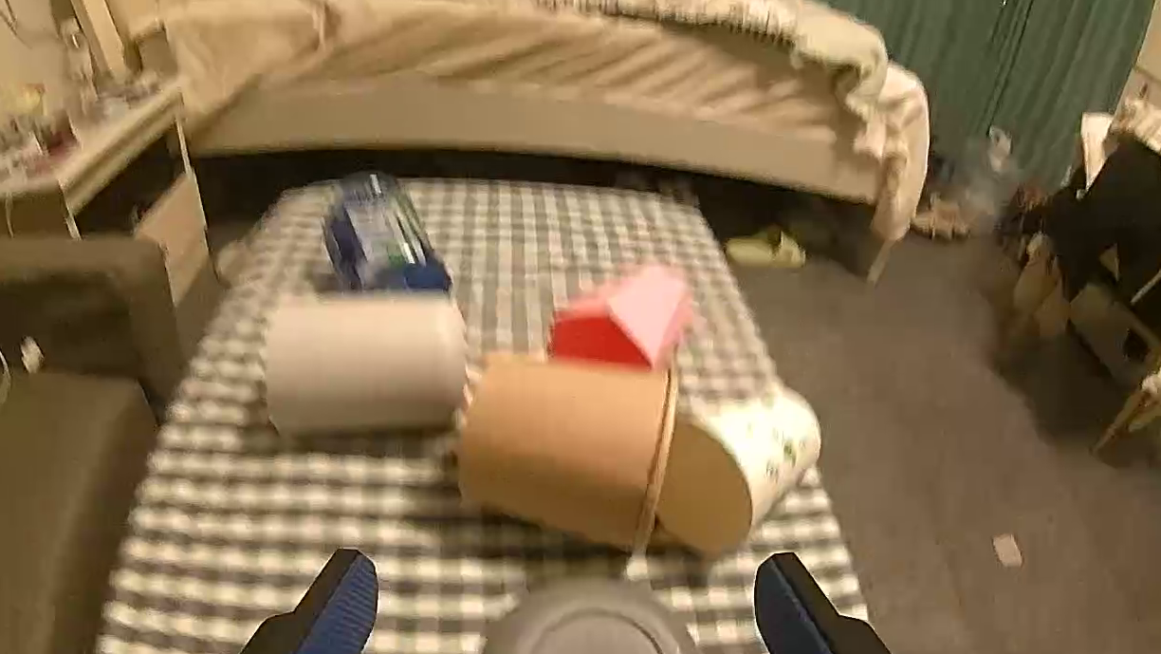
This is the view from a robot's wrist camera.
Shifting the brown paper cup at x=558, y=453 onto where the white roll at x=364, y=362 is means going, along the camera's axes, 95 mm to the left, 41 mm up and 31 mm forward.
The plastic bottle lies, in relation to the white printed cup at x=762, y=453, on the left side of it in the image.
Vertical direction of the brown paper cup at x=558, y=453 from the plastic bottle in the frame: down
